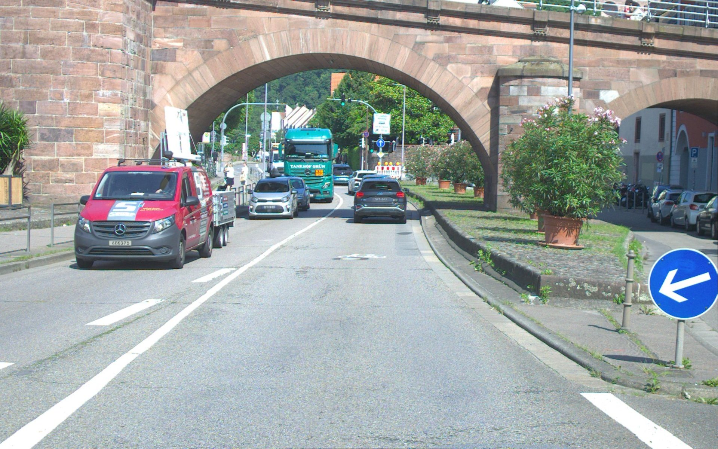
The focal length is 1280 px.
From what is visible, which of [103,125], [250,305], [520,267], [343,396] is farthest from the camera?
[103,125]

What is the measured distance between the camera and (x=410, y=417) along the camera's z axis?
863 cm

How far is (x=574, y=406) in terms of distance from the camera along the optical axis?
30.5 ft

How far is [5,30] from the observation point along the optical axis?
38.4 m

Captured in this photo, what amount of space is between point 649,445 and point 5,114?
103 ft

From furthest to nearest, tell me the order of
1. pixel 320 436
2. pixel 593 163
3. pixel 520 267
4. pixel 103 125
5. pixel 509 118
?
pixel 509 118 > pixel 103 125 > pixel 593 163 > pixel 520 267 > pixel 320 436

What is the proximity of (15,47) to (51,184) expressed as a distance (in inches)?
165

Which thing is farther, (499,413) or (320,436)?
(499,413)

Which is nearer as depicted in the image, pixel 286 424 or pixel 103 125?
pixel 286 424

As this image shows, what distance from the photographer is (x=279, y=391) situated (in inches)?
387

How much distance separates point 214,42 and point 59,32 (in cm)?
650

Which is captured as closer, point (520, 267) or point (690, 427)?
point (690, 427)

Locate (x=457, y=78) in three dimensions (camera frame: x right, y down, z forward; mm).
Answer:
(3365, -4699, 42751)

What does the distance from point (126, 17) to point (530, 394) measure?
31.1 m

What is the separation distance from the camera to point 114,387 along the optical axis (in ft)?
32.6

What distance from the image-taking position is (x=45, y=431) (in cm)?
806

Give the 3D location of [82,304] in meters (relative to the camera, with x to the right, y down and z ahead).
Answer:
(-3.52, 1.08, 16.47)

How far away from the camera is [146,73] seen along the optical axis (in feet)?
134

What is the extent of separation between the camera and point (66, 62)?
3825cm

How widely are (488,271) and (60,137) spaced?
20536 millimetres

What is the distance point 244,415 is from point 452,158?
67057 millimetres

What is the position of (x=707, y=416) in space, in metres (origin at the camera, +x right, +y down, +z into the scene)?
(2.48, 1.38, 9.04)

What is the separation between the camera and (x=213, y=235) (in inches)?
990
